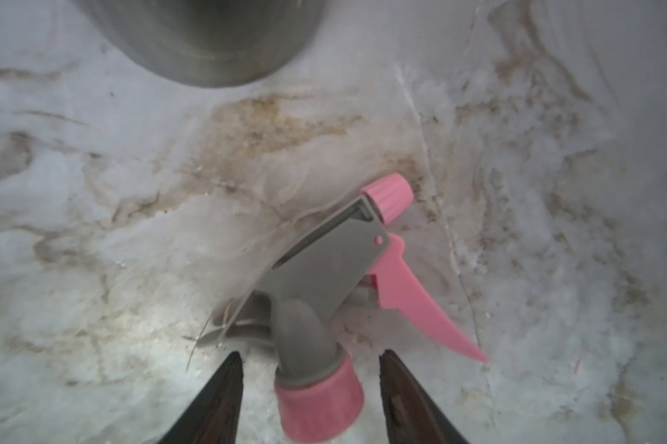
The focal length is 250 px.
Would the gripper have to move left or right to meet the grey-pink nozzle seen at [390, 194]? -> Right.
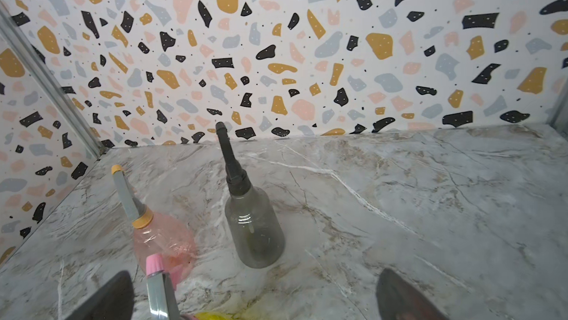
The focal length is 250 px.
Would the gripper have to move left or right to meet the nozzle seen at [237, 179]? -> Left.
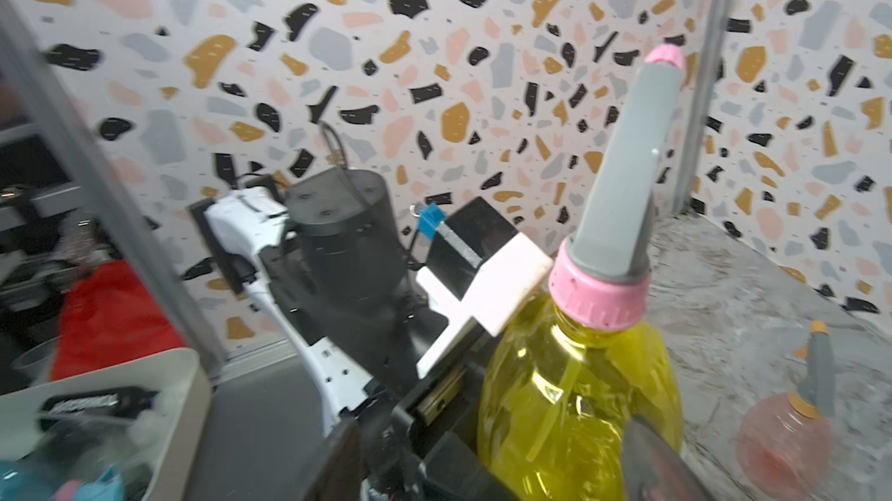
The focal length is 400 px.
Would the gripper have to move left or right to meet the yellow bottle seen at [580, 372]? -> Right.
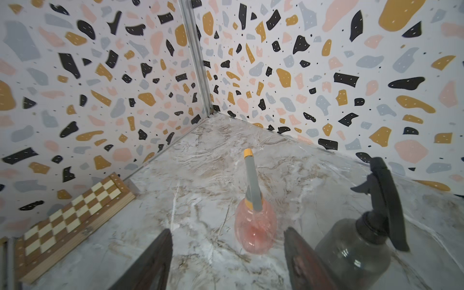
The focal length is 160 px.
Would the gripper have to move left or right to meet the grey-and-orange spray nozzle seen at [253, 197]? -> Right.
